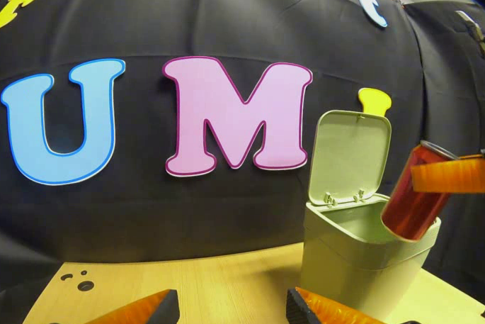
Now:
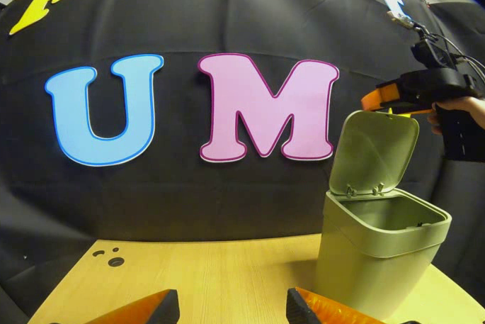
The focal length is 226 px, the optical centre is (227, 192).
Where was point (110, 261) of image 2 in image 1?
[79, 285]
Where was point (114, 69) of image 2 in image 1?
[72, 75]
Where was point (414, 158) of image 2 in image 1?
[390, 161]
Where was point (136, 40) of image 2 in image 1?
[98, 44]
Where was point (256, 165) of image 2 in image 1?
[227, 178]
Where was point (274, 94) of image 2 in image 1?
[244, 100]
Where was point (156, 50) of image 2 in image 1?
[118, 54]
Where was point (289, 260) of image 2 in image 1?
[269, 273]
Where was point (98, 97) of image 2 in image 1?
[54, 107]
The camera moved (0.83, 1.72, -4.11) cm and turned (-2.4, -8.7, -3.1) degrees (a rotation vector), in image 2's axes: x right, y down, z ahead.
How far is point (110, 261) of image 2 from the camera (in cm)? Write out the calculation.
In image 1: (79, 285)
Lens distortion: too large to triangulate
Depth by eye ~ 58.7 cm
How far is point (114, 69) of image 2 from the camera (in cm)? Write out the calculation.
In image 1: (72, 75)
Lens distortion: too large to triangulate
Depth by eye ~ 40.4 cm
